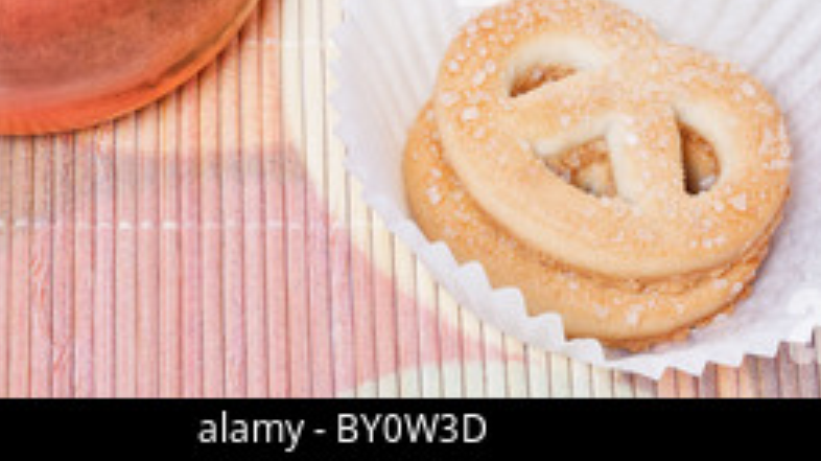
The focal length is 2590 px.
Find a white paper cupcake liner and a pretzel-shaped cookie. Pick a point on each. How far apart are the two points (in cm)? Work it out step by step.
White paper cupcake liner: at (690, 7), depth ≈ 39.7 cm
Pretzel-shaped cookie: at (612, 114), depth ≈ 36.9 cm
Gap in the image plane ≈ 2.1 cm
Depth gap = 39.7 − 36.9 = 2.8 cm
Straight-line distance = √(gap in the image plane² + depth gap²) = √(2.1² + 2.8²) = 3.5 cm
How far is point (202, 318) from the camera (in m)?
0.376
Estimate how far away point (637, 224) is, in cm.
35.8
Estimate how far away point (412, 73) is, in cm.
39.1
